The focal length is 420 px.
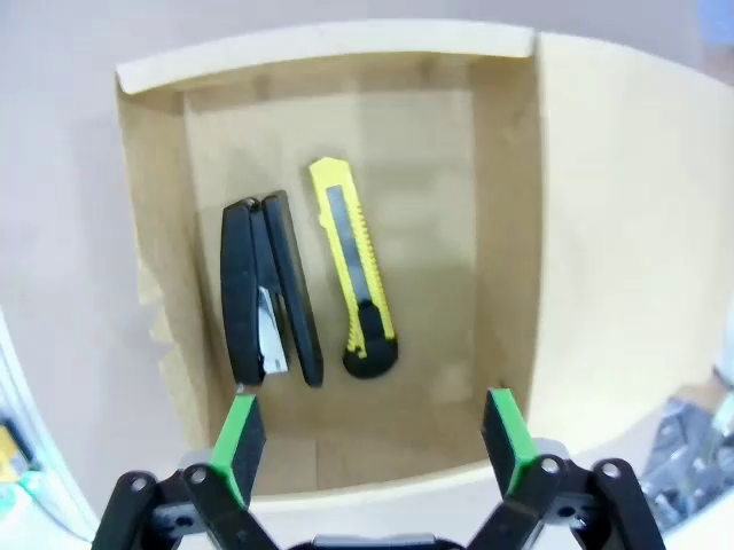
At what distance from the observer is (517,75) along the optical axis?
0.569 feet

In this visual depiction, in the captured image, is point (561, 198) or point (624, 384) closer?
point (561, 198)

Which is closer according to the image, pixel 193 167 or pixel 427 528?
pixel 193 167

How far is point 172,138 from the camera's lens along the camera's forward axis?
0.205 meters

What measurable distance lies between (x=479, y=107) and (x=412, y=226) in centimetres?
8.5

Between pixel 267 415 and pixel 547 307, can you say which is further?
pixel 267 415

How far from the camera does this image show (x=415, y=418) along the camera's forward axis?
28.5cm

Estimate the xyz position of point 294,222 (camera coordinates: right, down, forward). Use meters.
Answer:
(-0.045, -0.037, 0.249)

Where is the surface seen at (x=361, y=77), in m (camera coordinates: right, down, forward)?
(-0.003, -0.123, 0.227)

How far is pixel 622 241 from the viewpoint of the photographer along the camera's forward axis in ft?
0.615

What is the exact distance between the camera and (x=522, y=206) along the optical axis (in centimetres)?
19.8

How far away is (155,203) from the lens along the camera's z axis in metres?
0.180

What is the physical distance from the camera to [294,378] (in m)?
0.283

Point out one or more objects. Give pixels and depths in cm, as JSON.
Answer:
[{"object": "yellow-and-black utility knife", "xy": [352, 269], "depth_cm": 25.2}, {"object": "box", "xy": [505, 229], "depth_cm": 22.1}, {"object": "black stapler", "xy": [267, 293], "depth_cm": 24.2}]

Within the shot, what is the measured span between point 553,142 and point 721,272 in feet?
0.606

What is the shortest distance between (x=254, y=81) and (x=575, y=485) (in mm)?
246

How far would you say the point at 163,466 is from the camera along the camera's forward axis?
11.59 inches
